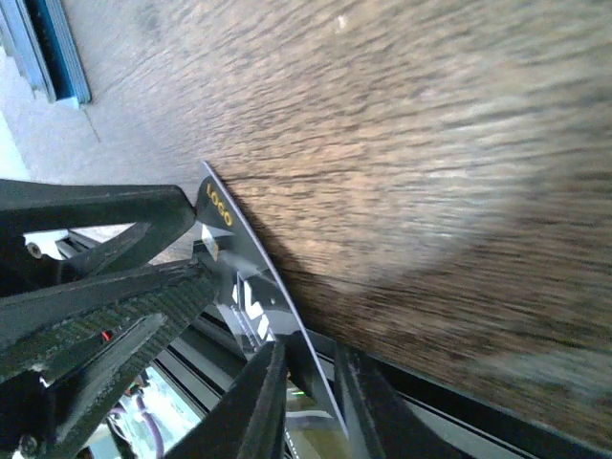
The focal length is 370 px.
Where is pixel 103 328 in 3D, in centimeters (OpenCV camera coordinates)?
(-4.8, 2.4, 8.9)

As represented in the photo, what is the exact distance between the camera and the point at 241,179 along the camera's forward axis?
0.316 ft

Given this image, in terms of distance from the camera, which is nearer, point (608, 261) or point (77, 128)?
point (608, 261)

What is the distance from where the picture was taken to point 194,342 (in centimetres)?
19.1

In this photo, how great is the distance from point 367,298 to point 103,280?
6.4cm

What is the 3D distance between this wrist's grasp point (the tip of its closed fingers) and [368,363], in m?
0.021

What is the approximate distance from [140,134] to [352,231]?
0.104 meters

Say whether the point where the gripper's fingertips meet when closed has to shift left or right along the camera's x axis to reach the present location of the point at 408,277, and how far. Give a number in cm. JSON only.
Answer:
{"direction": "right", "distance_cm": 1.7}

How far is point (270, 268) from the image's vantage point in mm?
94

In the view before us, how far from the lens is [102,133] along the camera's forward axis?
175 mm

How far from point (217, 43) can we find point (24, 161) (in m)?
0.542

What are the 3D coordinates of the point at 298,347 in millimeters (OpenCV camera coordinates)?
(-1, 29, 92)

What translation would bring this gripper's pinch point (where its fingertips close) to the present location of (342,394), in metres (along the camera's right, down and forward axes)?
(0.006, -0.002, -0.021)

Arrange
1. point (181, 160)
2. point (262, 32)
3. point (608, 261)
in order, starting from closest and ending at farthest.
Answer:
point (608, 261) → point (262, 32) → point (181, 160)

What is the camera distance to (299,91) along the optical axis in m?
0.070

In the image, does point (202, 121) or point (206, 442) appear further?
point (202, 121)

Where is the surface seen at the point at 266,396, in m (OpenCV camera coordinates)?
(-0.007, 0.029, 0.065)

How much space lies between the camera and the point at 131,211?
0.364 feet

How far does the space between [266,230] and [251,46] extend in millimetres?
43

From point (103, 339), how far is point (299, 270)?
0.234 feet

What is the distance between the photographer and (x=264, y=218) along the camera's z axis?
0.310 ft

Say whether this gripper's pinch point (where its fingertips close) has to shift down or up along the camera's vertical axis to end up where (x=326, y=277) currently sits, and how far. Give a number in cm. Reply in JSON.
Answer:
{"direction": "up", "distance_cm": 2.4}

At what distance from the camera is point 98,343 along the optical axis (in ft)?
0.379

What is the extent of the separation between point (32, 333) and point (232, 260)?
5.0cm

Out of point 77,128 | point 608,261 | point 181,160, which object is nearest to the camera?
point 608,261

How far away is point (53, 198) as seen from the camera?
0.099 metres

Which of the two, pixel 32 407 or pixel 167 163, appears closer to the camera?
pixel 32 407
